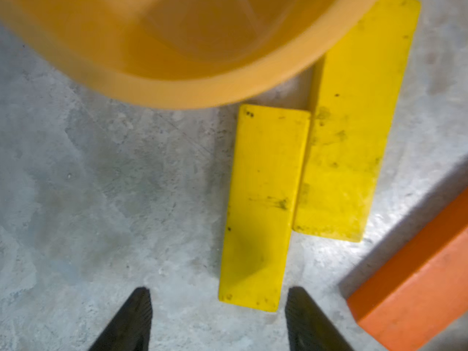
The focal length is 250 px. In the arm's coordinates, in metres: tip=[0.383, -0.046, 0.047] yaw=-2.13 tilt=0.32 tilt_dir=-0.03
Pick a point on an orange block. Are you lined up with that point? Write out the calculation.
Orange block: at (461, 255)
Spot straight below the gripper: (225, 261)
Error right in the picture ~ 0.097 m
Error up in the picture ~ 0.010 m
Picture right, in the arm's axes = (cos(yaw), sin(yaw)) = (cos(-2.13), sin(-2.13)) = (-0.531, -0.848)
Picture up, in the arm's axes = (-sin(yaw), cos(yaw)) = (0.848, -0.531)
Move = error right * picture right + error up * picture up = 0.097 * (-0.531, -0.848) + 0.010 * (0.848, -0.531) = (-0.043, -0.088) m
Target = tip + move = (0.383, -0.046) + (-0.043, -0.088) = (0.340, -0.134) m
Distance to move = sqrt((-0.043)**2 + (-0.088)**2) = 0.098 m
Lined up (within 0.02 m)? 0.098 >= 0.02, so no
